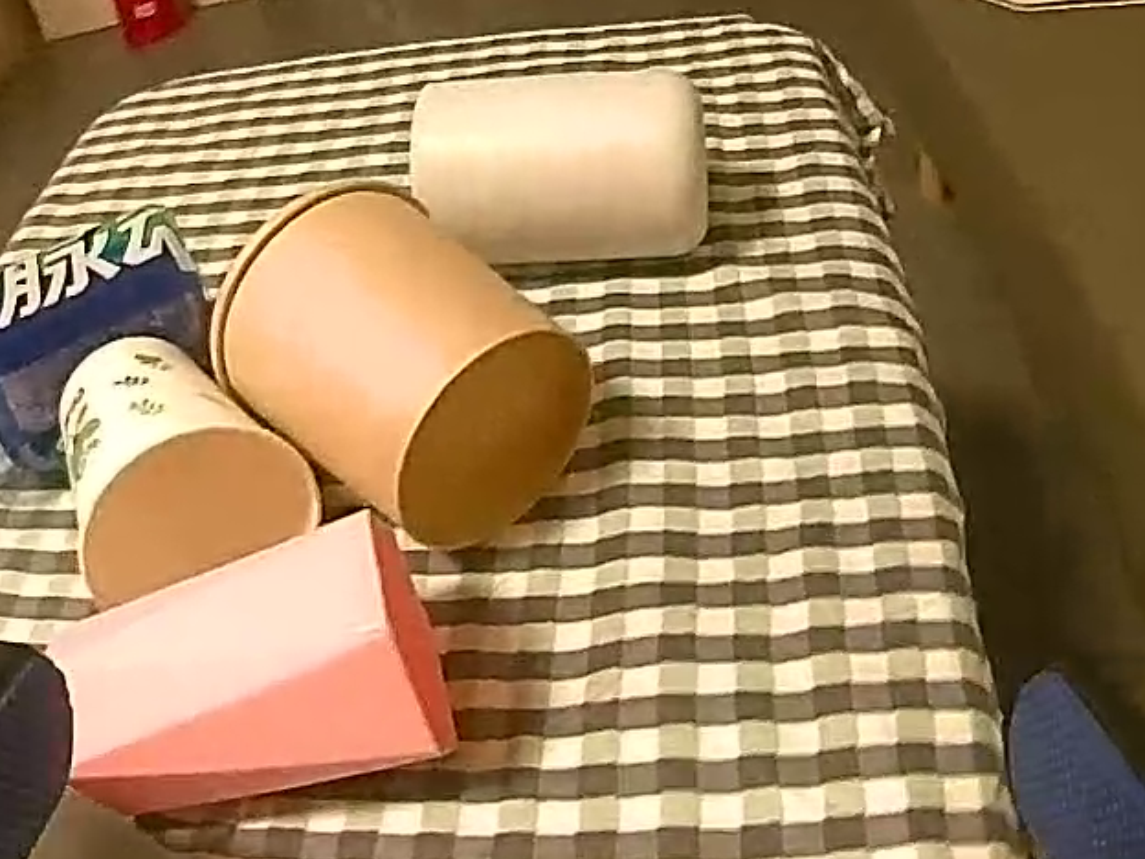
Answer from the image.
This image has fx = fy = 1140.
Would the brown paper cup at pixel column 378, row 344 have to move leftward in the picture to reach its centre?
no
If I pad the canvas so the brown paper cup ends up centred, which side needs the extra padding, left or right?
left
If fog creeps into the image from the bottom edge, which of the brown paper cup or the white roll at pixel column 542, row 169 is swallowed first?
the brown paper cup
